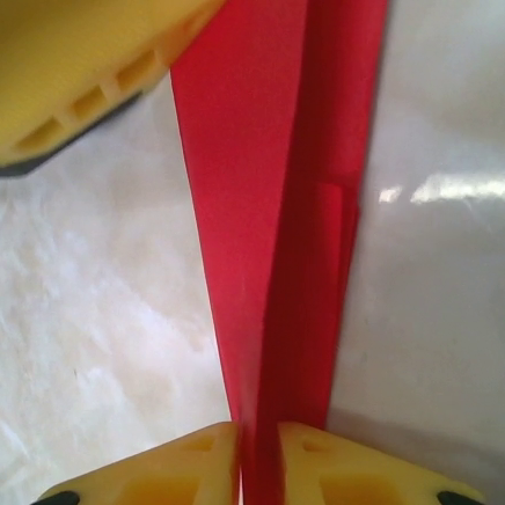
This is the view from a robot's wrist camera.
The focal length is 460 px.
Is the robot's tool lined up with the paper @ (279,220), allowing 20 mm of error? Yes or no?
No.
From the tips of the fingers, how far forward along the approach axis is the paper @ (279,220) (millimeters)?
13 mm.
